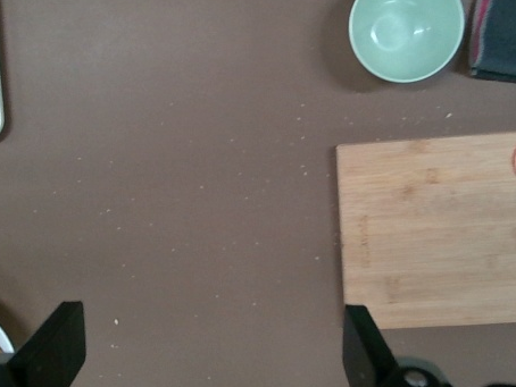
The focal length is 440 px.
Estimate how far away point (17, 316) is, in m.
0.603
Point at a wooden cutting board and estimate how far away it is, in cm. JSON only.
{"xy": [440, 233], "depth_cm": 53.3}
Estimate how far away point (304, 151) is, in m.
0.546
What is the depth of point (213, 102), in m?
0.545
